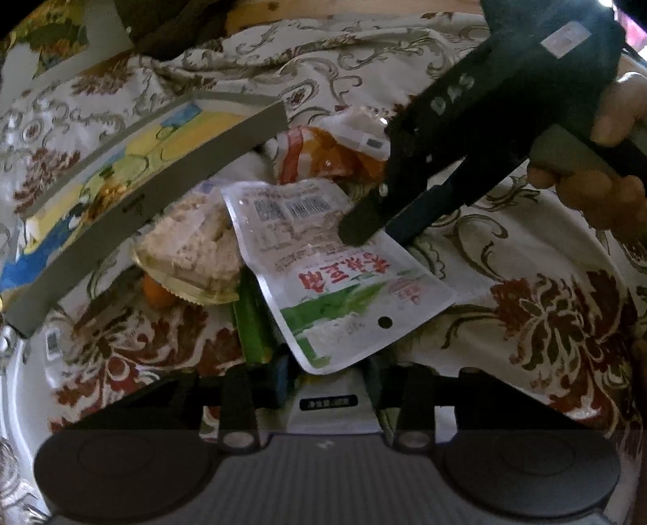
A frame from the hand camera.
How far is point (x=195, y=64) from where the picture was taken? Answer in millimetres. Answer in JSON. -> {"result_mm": 480}
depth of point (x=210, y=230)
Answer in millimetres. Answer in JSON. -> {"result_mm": 185}
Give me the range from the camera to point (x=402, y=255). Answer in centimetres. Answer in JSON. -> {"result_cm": 17.8}
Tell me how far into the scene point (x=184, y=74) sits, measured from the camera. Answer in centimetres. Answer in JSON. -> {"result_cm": 47.8}
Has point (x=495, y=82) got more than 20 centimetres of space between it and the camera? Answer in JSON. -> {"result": false}
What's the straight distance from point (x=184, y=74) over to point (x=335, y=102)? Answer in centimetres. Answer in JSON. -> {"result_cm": 41.1}
